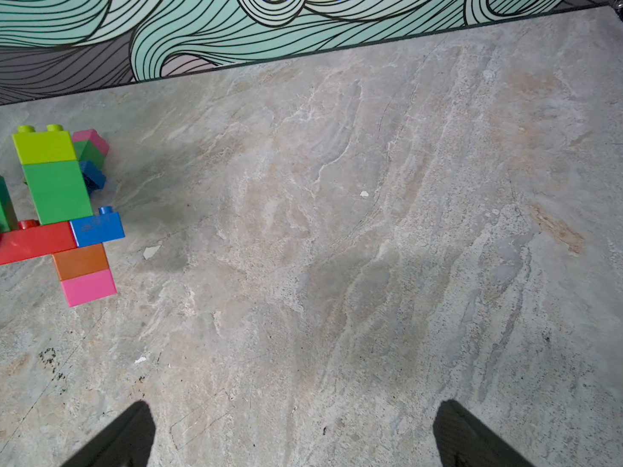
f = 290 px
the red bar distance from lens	0.19 metres
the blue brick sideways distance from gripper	left by 0.14 metres
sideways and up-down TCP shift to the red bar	left by 0.18 metres, then up by 0.01 metres
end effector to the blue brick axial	0.14 metres
